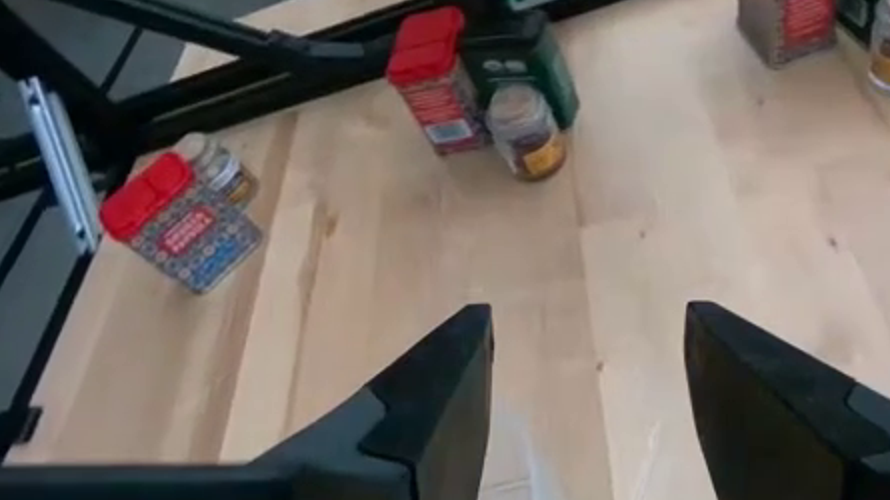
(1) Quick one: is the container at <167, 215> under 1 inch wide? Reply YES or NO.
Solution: NO.
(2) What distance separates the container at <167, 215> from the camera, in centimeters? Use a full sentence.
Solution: The camera is separated from the container at <167, 215> by 42.9 centimeters.
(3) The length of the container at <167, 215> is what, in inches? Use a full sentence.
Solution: The overall length of the container at <167, 215> works out to 3.6 inches.
